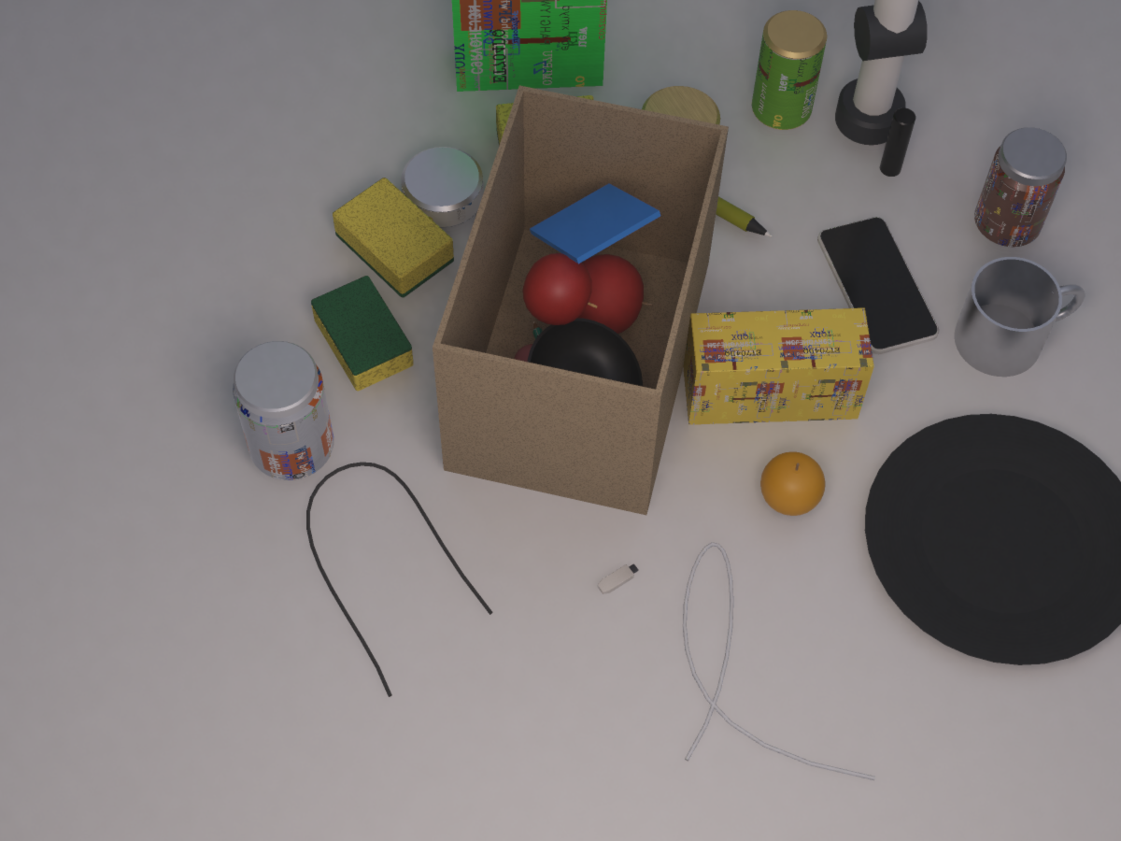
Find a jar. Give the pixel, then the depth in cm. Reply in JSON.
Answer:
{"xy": [283, 410], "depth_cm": 160.0}

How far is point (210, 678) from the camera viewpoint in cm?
160.8

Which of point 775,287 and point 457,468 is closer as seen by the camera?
point 457,468

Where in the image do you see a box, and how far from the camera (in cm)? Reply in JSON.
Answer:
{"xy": [776, 365], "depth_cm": 166.6}

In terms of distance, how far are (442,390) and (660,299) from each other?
325 millimetres

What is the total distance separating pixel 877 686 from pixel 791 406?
284mm

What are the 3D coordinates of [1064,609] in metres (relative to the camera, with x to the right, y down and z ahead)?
(0.464, 0.174, 1.645)

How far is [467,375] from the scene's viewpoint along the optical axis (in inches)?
61.16

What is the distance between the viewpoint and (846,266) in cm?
183.4

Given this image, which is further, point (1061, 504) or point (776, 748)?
point (1061, 504)

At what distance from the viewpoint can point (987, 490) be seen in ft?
5.61

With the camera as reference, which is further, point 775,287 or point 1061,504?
point 775,287

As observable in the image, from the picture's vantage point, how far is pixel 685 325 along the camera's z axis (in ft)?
5.41

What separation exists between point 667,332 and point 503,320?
166 millimetres

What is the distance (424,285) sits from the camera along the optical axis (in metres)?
1.83

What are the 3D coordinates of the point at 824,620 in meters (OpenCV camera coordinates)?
(0.243, 0.184, 1.644)

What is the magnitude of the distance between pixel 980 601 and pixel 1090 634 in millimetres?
102

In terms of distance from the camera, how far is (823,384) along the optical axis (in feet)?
5.55

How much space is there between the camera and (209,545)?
167.5 cm
